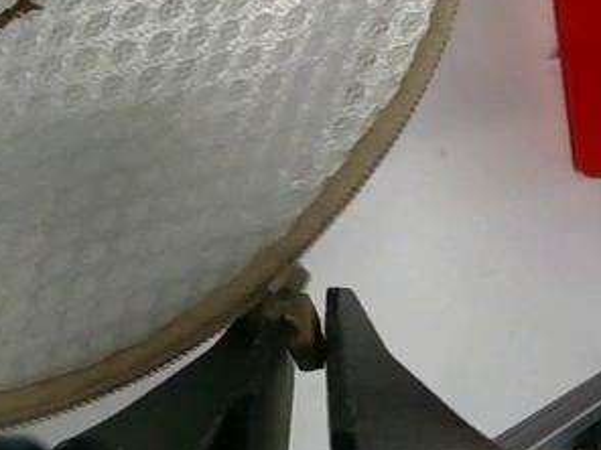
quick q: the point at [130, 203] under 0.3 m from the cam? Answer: Yes
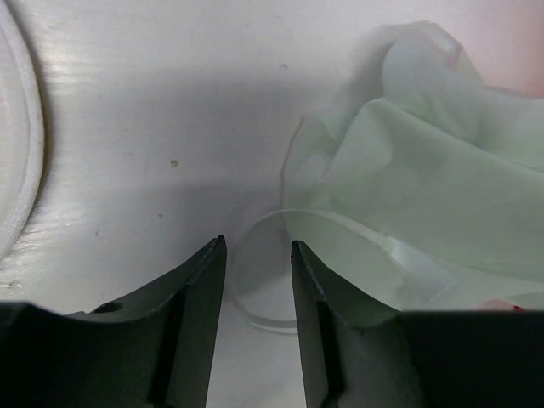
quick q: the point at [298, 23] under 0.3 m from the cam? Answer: Yes
